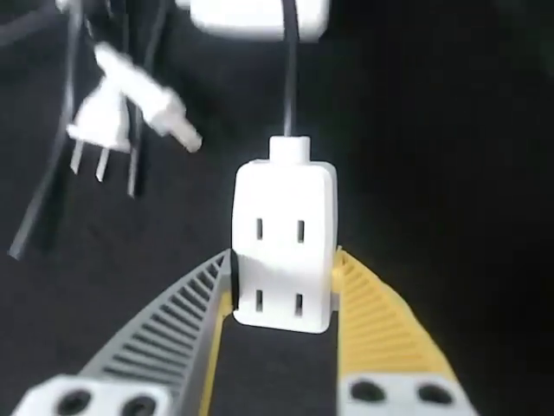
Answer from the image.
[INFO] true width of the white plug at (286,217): 0.032 m
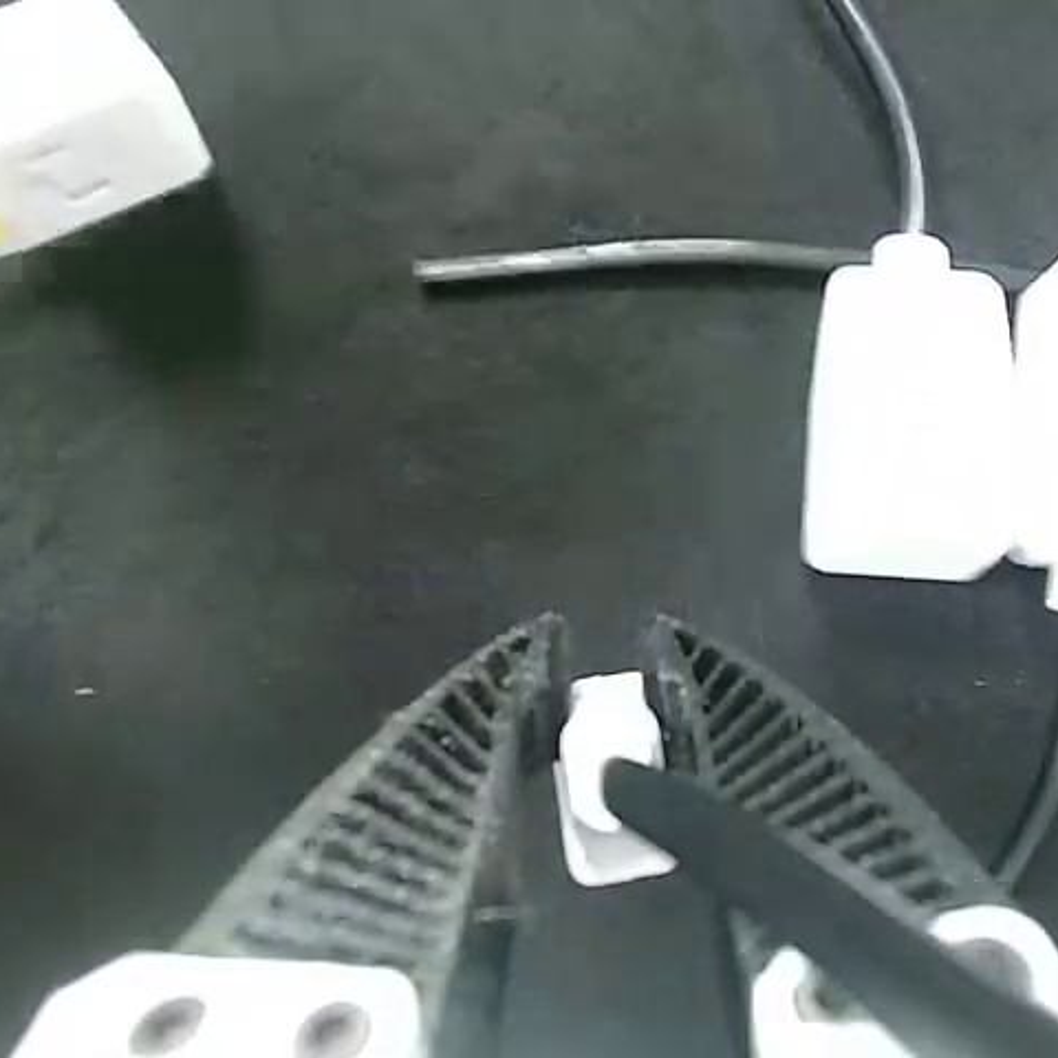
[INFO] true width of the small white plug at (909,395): 0.031 m
